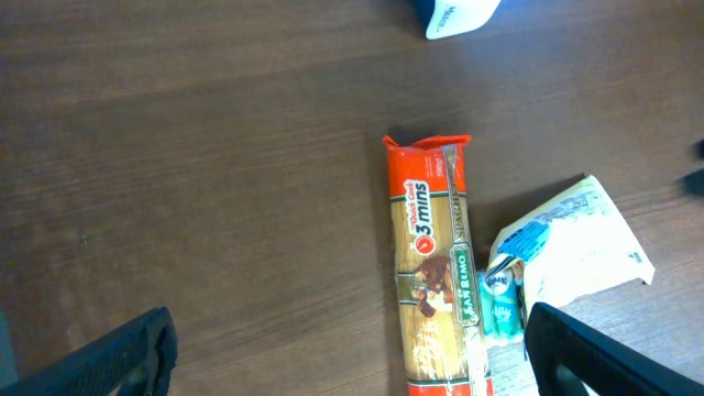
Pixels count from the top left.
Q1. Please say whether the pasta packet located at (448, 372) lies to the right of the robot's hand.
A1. Yes.

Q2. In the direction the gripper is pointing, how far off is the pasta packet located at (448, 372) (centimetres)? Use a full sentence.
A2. Looking down the gripper's axis, the fingertips are behind the pasta packet located at (448, 372) by 16.3 centimetres.

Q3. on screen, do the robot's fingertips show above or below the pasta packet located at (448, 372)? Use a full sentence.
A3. The robot's fingertips appear above the pasta packet located at (448, 372) in the frame.

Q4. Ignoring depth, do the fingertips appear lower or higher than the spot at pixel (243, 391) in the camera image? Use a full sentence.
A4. The fingertips are higher in the camera image.

